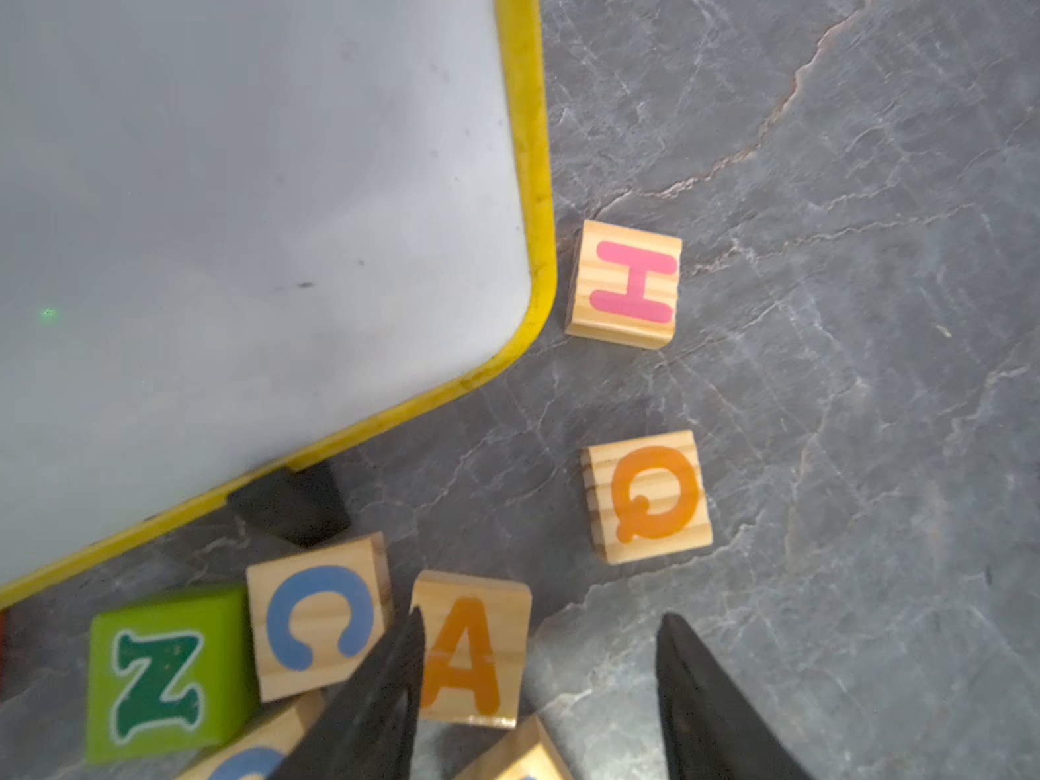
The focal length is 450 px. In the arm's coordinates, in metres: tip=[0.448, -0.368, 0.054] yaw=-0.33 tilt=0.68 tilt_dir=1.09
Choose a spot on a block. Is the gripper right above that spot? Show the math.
Block: pixel (473, 659)
Going straight down, the gripper lands at: (518, 620)
Offset right in the picture ≈ -0.011 m
Offset up in the picture ≈ -0.008 m
Picture right, in the arm's axes = (cos(yaw), sin(yaw)) = (cos(-0.33), sin(-0.33)) = (0.946, -0.324)
Picture up, in the arm's axes = (-sin(yaw), cos(yaw)) = (0.324, 0.946)
Move = offset right · picture right + offset up · picture up = -0.011 · (0.946, -0.324) + (-0.008) · (0.324, 0.946) = (-0.013, -0.004) m
Goal = tip + move = (0.448, -0.368) + (-0.013, -0.004) = (0.435, -0.372) m
Distance to move = √((-0.013)² + (-0.004)²) = 0.014 m
Lined up (within 0.02 m)? 0.014 < 0.02, so yes
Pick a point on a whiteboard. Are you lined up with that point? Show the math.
Whiteboard: pixel (196, 241)
Going straight down, the gripper lands at: (518, 620)
Offset right in the picture ≈ -0.052 m
Offset up in the picture ≈ 0.063 m
Picture right, in the arm's axes = (cos(yaw), sin(yaw)) = (cos(-0.33), sin(-0.33)) = (0.946, -0.324)
Picture up, in the arm's axes = (-sin(yaw), cos(yaw)) = (0.324, 0.946)
Move = offset right · picture right + offset up · picture up = -0.052 · (0.946, -0.324) + 0.063 · (0.324, 0.946) = (-0.029, 0.076) m
Goal = tip + move = (0.448, -0.368) + (-0.029, 0.076) = (0.419, -0.292) m
Distance to move = √((-0.029)² + 0.076²) = 0.081 m
Lined up (within 0.02 m)? 0.081 ≥ 0.02, so no
